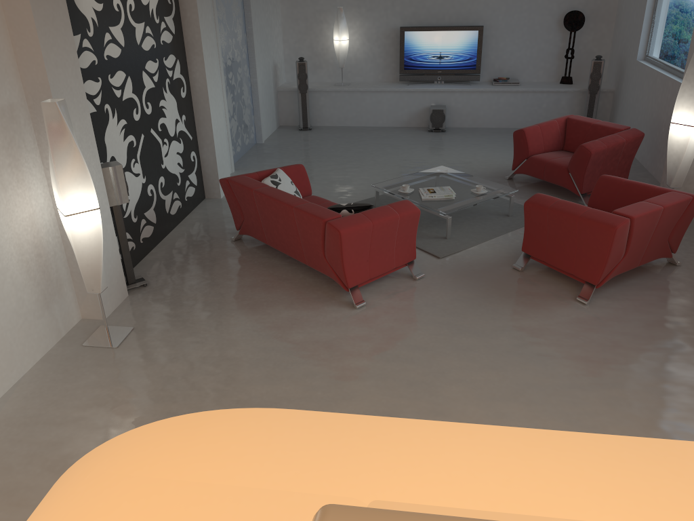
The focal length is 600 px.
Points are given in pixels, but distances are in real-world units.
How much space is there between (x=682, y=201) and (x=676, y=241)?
0.48m

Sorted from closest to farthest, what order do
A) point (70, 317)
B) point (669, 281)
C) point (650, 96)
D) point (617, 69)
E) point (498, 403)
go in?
1. point (498, 403)
2. point (70, 317)
3. point (669, 281)
4. point (650, 96)
5. point (617, 69)

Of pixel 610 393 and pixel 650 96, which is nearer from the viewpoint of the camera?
pixel 610 393

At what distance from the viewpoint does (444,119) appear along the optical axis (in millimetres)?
9806

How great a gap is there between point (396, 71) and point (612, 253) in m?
6.77

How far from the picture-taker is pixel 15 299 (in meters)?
4.07

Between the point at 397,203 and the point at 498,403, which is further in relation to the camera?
the point at 397,203

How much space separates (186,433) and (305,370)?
304 centimetres

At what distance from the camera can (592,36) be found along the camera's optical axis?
9.80 m

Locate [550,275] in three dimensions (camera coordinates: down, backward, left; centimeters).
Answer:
(13, -530, -180)

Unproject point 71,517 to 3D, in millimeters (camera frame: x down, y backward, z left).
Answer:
(446, -1041, 477)

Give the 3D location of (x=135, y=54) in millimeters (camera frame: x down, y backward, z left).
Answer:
(-1889, -5520, 1939)

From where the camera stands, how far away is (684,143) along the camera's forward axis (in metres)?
5.78

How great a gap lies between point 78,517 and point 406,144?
28.5 feet

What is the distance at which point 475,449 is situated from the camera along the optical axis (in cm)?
104

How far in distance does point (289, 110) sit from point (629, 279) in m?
6.88

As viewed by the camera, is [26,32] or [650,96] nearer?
[26,32]

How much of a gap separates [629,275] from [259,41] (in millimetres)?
6494

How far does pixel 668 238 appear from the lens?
5088 mm

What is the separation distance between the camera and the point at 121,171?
191 inches

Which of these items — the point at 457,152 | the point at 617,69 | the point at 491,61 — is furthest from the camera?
the point at 491,61

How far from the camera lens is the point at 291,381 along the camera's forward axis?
4.04 m

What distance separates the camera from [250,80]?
9.14 metres
